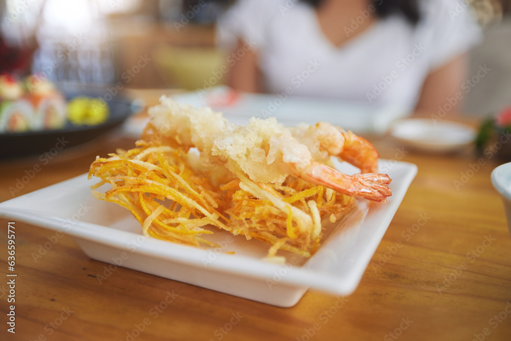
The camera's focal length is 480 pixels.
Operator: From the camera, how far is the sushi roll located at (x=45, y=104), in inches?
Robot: Roughly 18.3 inches.
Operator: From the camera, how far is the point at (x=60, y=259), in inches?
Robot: Roughly 10.9 inches.
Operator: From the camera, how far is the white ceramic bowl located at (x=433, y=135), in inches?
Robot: Roughly 20.0 inches.
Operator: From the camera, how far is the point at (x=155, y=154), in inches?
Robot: Roughly 11.6 inches.
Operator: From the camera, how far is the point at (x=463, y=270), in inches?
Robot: Roughly 10.8 inches.
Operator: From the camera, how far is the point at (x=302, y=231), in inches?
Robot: Roughly 9.9 inches.
